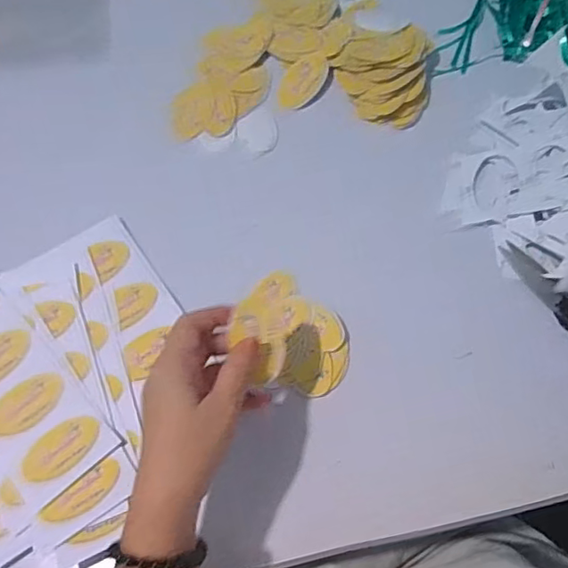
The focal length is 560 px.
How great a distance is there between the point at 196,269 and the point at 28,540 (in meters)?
0.251

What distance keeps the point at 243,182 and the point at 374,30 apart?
21.7cm

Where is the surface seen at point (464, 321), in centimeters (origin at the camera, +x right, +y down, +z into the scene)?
(15.6, 3.4, 46.6)

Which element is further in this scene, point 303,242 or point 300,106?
point 300,106

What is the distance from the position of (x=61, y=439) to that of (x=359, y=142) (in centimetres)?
37.5

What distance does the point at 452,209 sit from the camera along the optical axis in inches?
20.48

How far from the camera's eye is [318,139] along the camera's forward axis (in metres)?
0.572

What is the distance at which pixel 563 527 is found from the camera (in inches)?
37.81

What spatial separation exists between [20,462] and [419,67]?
499 millimetres

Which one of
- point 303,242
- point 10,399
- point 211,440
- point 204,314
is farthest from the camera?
point 303,242

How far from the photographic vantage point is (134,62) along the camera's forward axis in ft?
2.066

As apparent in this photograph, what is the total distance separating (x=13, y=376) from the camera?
487mm

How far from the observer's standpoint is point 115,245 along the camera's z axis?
53.7 cm

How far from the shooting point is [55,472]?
44.3 centimetres

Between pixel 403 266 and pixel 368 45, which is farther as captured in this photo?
pixel 368 45

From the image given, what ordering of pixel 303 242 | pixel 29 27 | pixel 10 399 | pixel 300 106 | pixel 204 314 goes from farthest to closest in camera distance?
pixel 29 27 → pixel 300 106 → pixel 303 242 → pixel 10 399 → pixel 204 314

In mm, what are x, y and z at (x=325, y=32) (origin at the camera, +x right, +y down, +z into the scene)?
(48, -250, 618)

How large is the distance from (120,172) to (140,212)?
5.1 centimetres

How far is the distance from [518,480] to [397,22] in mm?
479

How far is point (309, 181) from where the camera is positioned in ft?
1.819

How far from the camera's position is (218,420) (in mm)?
356

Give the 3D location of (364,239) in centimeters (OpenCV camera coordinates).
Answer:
(7.7, -3.7, 52.0)

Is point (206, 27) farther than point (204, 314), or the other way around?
point (206, 27)
